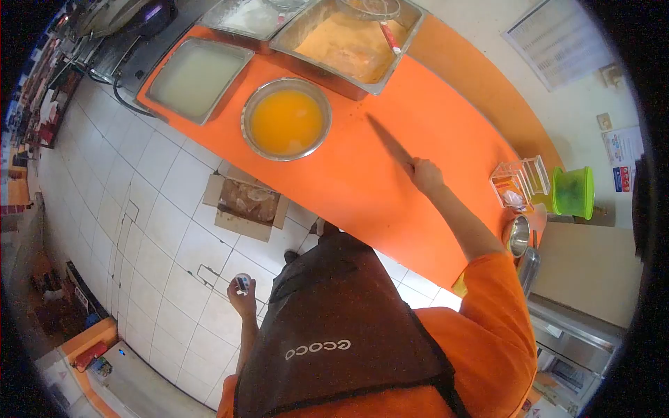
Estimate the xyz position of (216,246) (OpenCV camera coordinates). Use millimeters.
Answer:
(-770, 280, 1415)

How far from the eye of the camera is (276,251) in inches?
56.74

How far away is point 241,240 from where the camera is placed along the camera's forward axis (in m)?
1.43

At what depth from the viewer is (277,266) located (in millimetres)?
1464

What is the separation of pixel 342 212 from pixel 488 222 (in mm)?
657

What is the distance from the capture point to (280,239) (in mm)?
1435

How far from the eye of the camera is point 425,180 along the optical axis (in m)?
0.49

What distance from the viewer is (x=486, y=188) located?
2.239ft

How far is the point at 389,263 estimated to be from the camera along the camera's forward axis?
0.62 metres

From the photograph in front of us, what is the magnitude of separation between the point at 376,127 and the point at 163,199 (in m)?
1.62

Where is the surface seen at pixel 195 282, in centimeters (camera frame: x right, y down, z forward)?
(-102.4, 60.3, 144.2)

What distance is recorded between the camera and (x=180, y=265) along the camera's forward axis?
4.681ft

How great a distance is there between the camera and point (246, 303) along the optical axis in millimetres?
594

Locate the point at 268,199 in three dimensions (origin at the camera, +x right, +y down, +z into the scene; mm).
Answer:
(-323, -53, 1271)
